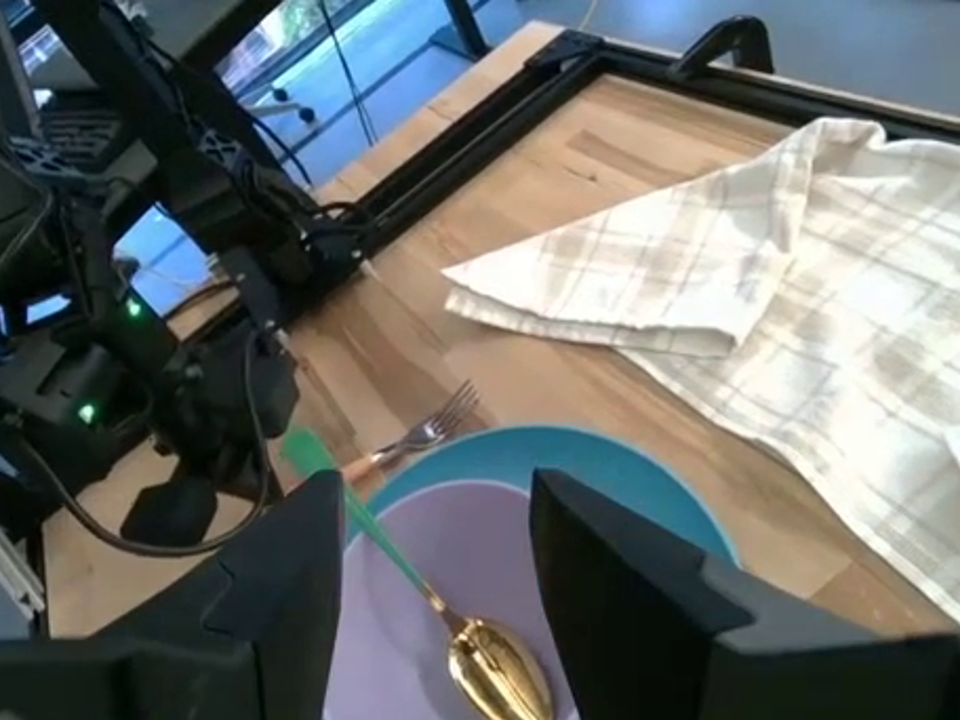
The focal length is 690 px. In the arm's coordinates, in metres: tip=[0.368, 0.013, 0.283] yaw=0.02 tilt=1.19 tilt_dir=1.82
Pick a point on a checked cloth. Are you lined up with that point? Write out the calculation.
Checked cloth: pixel (811, 283)
Going straight down, the gripper lands: below the picture
Gap right in the picture ≈ 0.140 m
Gap up in the picture ≈ 0.277 m
Picture right, in the arm's axes = (cos(yaw), sin(yaw)) = (cos(0.02), sin(0.02)) = (1.000, 0.020)
Picture up, in the arm's axes = (-sin(yaw), cos(yaw)) = (-0.020, 1.000)
Move = gap right × picture right + gap up × picture up = 0.140 × (1.000, 0.020) + 0.277 × (-0.020, 1.000) = (0.134, 0.280) m
New position = tip + move = (0.368, 0.013) + (0.134, 0.280) = (0.502, 0.293) m
Distance to move = √(0.134² + 0.280²) = 0.310 m
Lined up (within 0.02 m)? 0.310 ≥ 0.02, so no
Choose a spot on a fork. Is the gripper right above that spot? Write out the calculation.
Fork: pixel (441, 422)
Going straight down, the gripper lands: below the picture
Gap right in the picture ≈ -0.119 m
Gap up in the picture ≈ 0.271 m
Picture right, in the arm's axes = (cos(yaw), sin(yaw)) = (cos(0.02), sin(0.02)) = (1.000, 0.020)
Picture up, in the arm's axes = (-sin(yaw), cos(yaw)) = (-0.020, 1.000)
Move = gap right × picture right + gap up × picture up = -0.119 × (1.000, 0.020) + 0.271 × (-0.020, 1.000) = (-0.124, 0.269) m
New position = tip + move = (0.368, 0.013) + (-0.124, 0.269) = (0.244, 0.282) m
Distance to move = √((-0.124)² + 0.269²) = 0.296 m
Lined up (within 0.02 m)? 0.296 ≥ 0.02, so no
